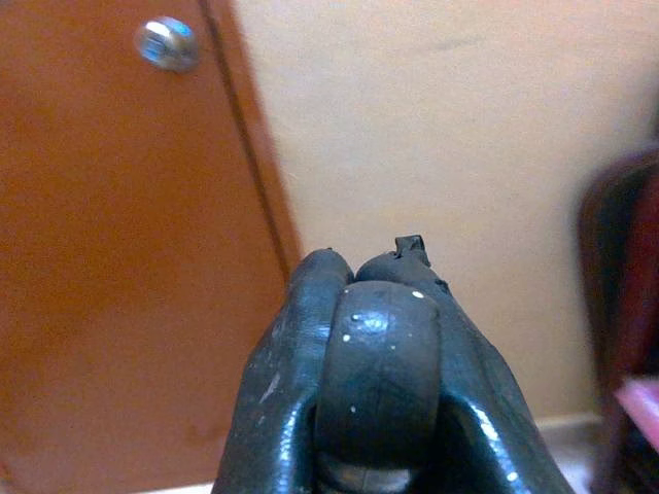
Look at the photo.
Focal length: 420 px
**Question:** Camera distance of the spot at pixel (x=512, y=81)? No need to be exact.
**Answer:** 53 cm

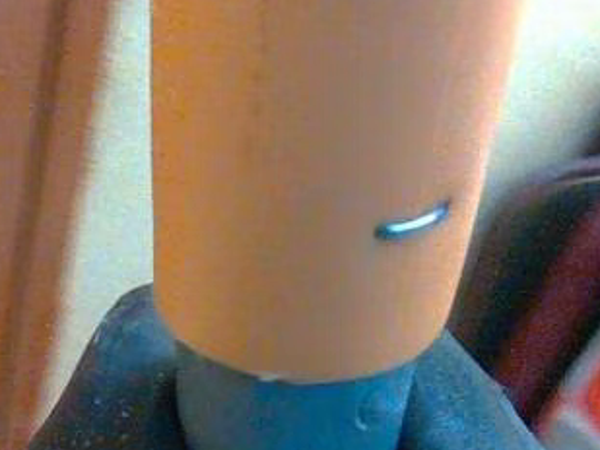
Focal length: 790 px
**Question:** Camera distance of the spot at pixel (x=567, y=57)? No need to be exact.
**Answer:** 78 cm

